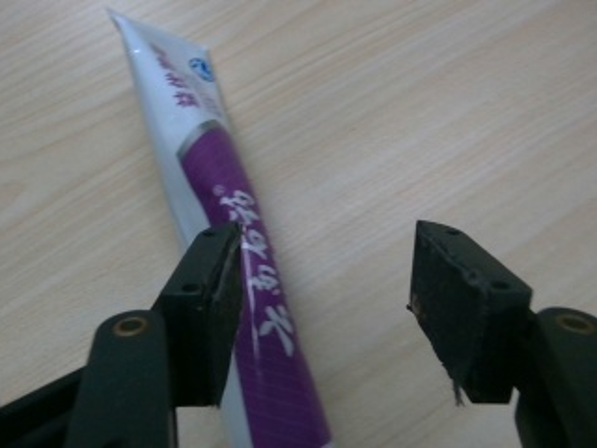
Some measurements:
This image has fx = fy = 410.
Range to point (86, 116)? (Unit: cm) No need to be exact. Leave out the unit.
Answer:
18
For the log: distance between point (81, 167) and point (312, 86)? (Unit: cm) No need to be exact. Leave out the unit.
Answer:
11
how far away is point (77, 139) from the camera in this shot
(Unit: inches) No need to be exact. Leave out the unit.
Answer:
7
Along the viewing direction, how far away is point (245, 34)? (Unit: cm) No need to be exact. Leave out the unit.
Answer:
19
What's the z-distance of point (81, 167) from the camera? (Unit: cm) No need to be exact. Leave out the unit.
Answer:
17
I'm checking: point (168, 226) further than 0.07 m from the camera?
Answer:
yes
